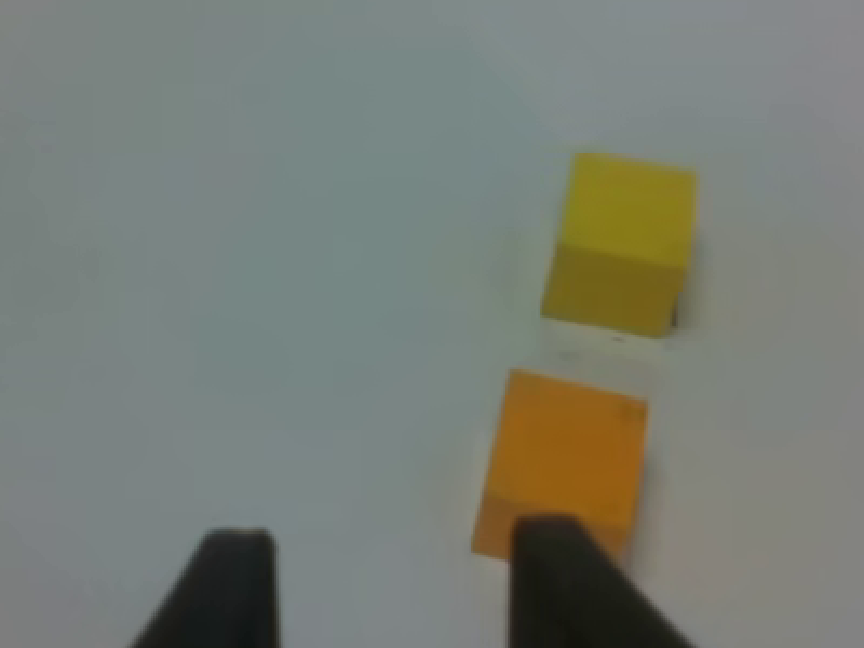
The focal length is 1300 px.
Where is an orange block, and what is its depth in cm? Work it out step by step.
Pixel: (571, 439)
Opposite edges: (490, 460), (638, 492)
Span in the image = √((638 − 490)² + (492 − 460)²) = 151 px
Physical span ≈ 4.0 cm
Depth = focal length × physical span / span in the image = 1300 × 4.0 / 151 = 34.4 cm
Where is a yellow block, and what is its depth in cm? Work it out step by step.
Pixel: (623, 255)
Opposite edges: (607, 326), (639, 160)
Span in the image = √((639 − 607)² + (326 − 160)²) = 169 px
Physical span ≈ 5.5 cm
Depth = focal length × physical span / span in the image = 1300 × 5.5 / 169 = 42.3 cm
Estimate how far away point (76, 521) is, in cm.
38.5
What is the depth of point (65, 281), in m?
0.44
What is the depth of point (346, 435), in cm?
40.5
